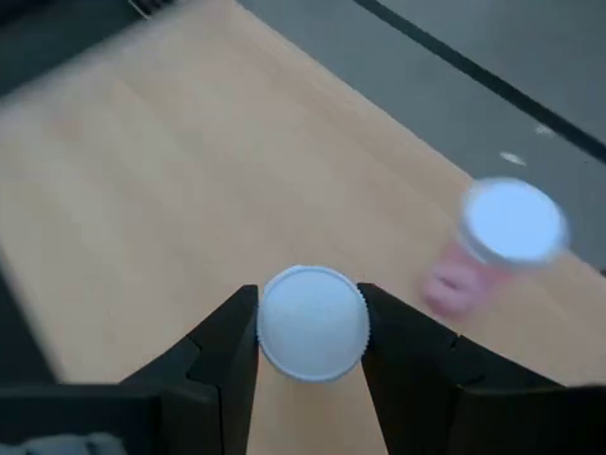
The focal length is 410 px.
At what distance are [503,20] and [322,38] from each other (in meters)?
0.752

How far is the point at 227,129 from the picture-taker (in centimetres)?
21.6

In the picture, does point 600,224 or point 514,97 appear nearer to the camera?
point 600,224

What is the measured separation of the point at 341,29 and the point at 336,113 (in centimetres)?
174.3

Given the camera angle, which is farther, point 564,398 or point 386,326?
point 386,326

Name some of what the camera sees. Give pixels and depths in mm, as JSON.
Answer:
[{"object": "white cap", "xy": [496, 247], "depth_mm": 118}, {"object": "small round white-capped bottle", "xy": [313, 321], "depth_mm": 92}]

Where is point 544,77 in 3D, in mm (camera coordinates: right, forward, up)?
(908, 1625, 566)

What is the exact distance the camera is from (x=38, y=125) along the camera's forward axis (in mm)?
220

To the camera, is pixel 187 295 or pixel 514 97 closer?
pixel 187 295

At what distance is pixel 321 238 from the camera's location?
0.610ft

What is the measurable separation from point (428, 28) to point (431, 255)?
185.8cm

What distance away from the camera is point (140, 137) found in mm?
215

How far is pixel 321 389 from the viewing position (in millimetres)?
157

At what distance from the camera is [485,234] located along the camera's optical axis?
12.0 cm

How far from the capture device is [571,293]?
0.175 m

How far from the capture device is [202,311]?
0.171 m

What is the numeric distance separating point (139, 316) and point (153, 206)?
0.055m

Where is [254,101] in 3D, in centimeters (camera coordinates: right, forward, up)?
(-2.7, 22.5, 6.9)
